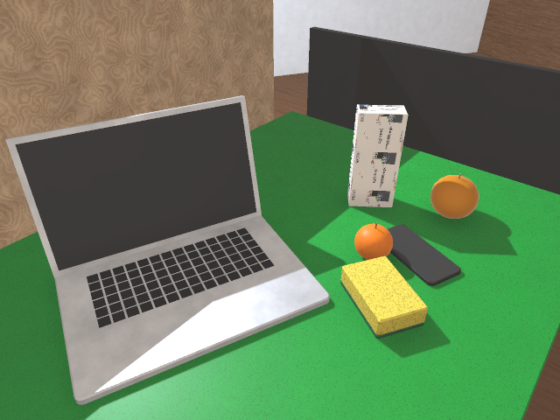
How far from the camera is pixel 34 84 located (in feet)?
2.50

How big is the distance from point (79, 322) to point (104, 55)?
512 mm

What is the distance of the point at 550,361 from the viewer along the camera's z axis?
4.237 feet

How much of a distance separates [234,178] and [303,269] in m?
0.20

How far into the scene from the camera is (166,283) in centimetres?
65.8

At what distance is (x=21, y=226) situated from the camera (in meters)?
0.84

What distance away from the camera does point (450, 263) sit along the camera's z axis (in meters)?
0.70

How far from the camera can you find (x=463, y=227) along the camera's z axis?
792 mm

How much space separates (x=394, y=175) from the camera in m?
0.81

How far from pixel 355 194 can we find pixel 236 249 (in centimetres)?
25.8

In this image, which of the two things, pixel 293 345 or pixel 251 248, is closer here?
pixel 293 345

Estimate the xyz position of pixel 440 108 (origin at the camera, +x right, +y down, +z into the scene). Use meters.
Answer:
(0.382, -0.243, 1.052)

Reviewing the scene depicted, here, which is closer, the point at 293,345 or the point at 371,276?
the point at 293,345

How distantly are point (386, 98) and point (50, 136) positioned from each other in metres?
0.81

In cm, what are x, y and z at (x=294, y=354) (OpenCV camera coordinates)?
(1.9, 18.6, 56.8)

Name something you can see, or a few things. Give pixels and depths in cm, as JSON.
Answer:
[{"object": "phone", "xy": [421, 256], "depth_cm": 71.5}, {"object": "box", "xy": [376, 155], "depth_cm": 78.4}, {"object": "laptop", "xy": [157, 241], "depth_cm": 72.6}, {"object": "sponge", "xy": [382, 297], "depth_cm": 60.4}]

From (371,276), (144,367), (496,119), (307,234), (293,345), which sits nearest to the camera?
(144,367)

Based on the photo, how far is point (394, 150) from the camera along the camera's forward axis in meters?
0.78
